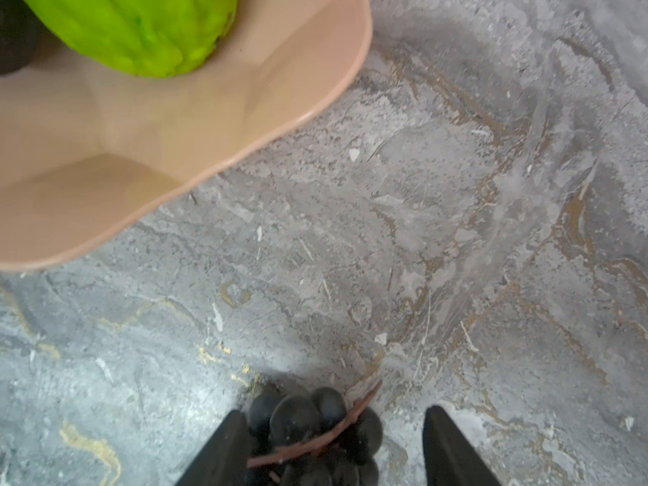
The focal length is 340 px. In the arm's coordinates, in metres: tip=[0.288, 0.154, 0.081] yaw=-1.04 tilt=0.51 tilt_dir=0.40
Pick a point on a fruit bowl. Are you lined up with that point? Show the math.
Fruit bowl: pixel (290, 124)
Spot straight below the gripper: (318, 351)
Error right in the picture ≈ -0.011 m
Error up in the picture ≈ 0.081 m
Picture right, in the arm's axes = (cos(yaw), sin(yaw)) = (cos(-1.04), sin(-1.04)) = (0.506, -0.862)
Picture up, in the arm's axes = (-sin(yaw), cos(yaw)) = (0.862, 0.506)
Move = error right * picture right + error up * picture up = -0.011 * (0.506, -0.862) + 0.081 * (0.862, 0.506) = (0.064, 0.050) m
Target = tip + move = (0.288, 0.154) + (0.064, 0.050) = (0.352, 0.204) m
Distance to move = sqrt(0.064^2 + 0.050^2) = 0.081 m
Lined up (within 0.02 m)? 0.081 >= 0.02, so no
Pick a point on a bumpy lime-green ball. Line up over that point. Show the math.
Bumpy lime-green ball: pixel (125, 6)
Spot straight below the gripper: (318, 351)
Error right in the picture ≈ -0.060 m
Error up in the picture ≈ 0.115 m
Picture right, in the arm's axes = (cos(yaw), sin(yaw)) = (cos(-1.04), sin(-1.04)) = (0.506, -0.862)
Picture up, in the arm's axes = (-sin(yaw), cos(yaw)) = (0.862, 0.506)
Move = error right * picture right + error up * picture up = -0.060 * (0.506, -0.862) + 0.115 * (0.862, 0.506) = (0.069, 0.110) m
Target = tip + move = (0.288, 0.154) + (0.069, 0.110) = (0.357, 0.264) m
Distance to move = sqrt(0.069^2 + 0.110^2) = 0.130 m
Lined up to begin with (within 0.02 m)? 0.130 >= 0.02, so no
